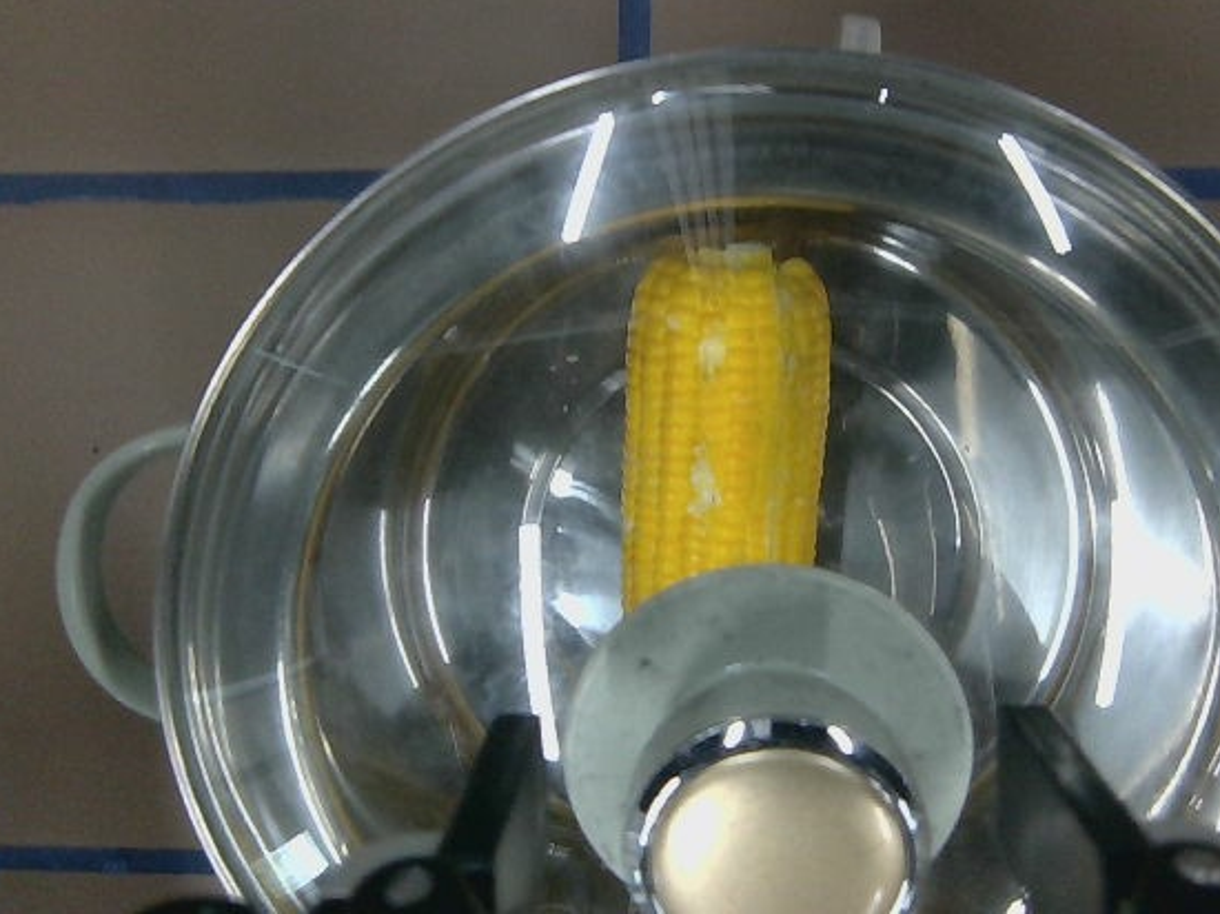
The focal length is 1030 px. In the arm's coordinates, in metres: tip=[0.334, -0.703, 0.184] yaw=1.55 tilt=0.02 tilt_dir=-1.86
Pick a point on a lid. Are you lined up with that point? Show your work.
Lid: at (1094, 469)
Where the gripper would land: (768, 756)
Gap right in the image ≈ 0.096 m
Gap up in the image ≈ 0.021 m
Image right, in the arm's axes = (cos(yaw), sin(yaw)) = (cos(1.55), sin(1.55)) = (0.021, 1.000)
Image up, in the arm's axes = (-sin(yaw), cos(yaw)) = (-1.000, 0.021)
Move = gap right × image right + gap up × image up = 0.096 × (0.021, 1.000) + 0.021 × (-1.000, 0.021) = (-0.019, 0.096) m
Goal = tip + move = (0.334, -0.703) + (-0.019, 0.096) = (0.315, -0.607) m
Distance to move = √((-0.019)² + 0.096²) = 0.098 m
Lined up (within 0.02 m)? 0.098 ≥ 0.02, so no
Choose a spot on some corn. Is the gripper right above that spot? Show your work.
Corn: at (728, 327)
Where the gripper would land: (768, 756)
Gap right in the image ≈ -0.004 m
Gap up in the image ≈ 0.063 m
Image right, in the arm's axes = (cos(yaw), sin(yaw)) = (cos(1.55), sin(1.55)) = (0.021, 1.000)
Image up, in the arm's axes = (-sin(yaw), cos(yaw)) = (-1.000, 0.021)
Move = gap right × image right + gap up × image up = -0.004 × (0.021, 1.000) + 0.063 × (-1.000, 0.021) = (-0.063, -0.003) m
Goal = tip + move = (0.334, -0.703) + (-0.063, -0.003) = (0.271, -0.706) m
Distance to move = √((-0.063)² + (-0.003)²) = 0.063 m
Lined up (within 0.02 m)? 0.063 ≥ 0.02, so no
